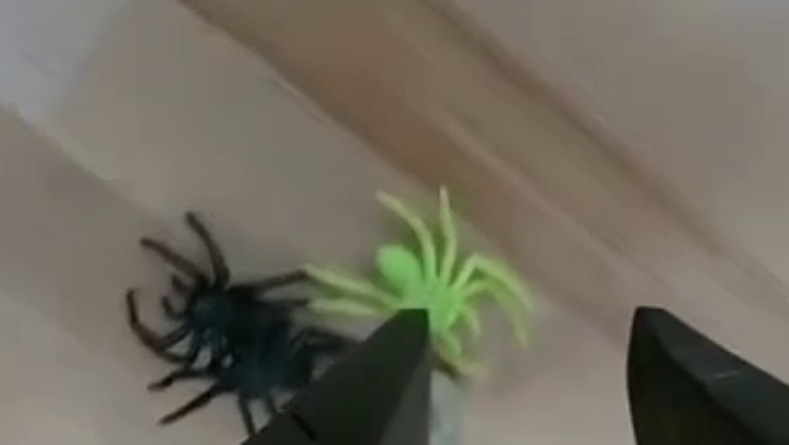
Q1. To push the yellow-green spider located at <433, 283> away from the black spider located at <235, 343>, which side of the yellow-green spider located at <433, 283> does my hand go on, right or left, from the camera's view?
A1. left

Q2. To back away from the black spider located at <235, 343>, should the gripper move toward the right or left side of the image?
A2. right

